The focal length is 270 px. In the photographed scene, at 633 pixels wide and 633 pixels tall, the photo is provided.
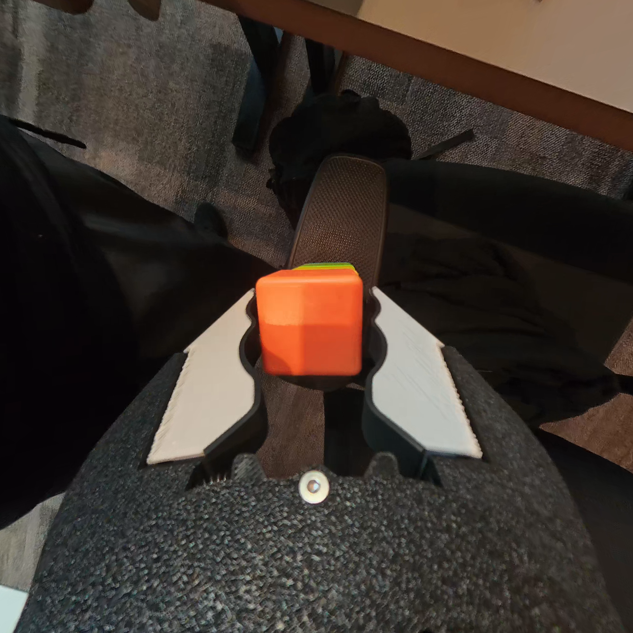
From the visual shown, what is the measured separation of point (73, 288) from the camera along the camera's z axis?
0.158 m

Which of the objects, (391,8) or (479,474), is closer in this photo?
(479,474)

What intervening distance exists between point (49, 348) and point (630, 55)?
38.4 centimetres

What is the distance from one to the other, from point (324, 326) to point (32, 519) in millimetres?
2018

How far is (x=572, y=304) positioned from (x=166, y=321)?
2.034ft

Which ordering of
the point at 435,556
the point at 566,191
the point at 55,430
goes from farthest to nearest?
1. the point at 566,191
2. the point at 55,430
3. the point at 435,556

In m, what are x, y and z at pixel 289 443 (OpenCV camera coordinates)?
(-0.110, 0.524, 1.098)

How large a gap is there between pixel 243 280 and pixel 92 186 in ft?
0.585

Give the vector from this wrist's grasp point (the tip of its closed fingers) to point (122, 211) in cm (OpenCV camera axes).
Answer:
(-15.7, -7.2, 6.3)

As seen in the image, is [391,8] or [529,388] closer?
[391,8]

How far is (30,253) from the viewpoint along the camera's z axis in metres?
0.142

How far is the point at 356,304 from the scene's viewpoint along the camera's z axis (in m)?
0.095

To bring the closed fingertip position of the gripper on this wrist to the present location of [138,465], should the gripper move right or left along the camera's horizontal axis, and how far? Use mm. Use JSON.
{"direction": "left", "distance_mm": 39}

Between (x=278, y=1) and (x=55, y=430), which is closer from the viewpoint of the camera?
(x=55, y=430)

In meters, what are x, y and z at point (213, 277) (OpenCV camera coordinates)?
(-0.112, -0.043, 0.289)

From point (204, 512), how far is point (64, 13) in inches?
59.83

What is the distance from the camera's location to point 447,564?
0.138 ft

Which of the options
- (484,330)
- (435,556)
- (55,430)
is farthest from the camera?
(484,330)

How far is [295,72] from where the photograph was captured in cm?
84.0

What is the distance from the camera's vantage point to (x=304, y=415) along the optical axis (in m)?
1.068

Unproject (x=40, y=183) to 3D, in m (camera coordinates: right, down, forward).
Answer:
(-0.166, -0.080, 0.160)

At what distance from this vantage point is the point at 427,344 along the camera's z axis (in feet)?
0.311

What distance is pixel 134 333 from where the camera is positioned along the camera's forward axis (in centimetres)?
19.1

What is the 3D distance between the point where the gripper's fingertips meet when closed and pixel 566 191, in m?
0.566

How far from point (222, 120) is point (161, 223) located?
0.862m

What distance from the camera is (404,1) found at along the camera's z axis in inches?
6.70

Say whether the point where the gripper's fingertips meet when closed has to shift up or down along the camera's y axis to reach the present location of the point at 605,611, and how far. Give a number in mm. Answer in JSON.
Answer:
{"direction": "down", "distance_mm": 60}
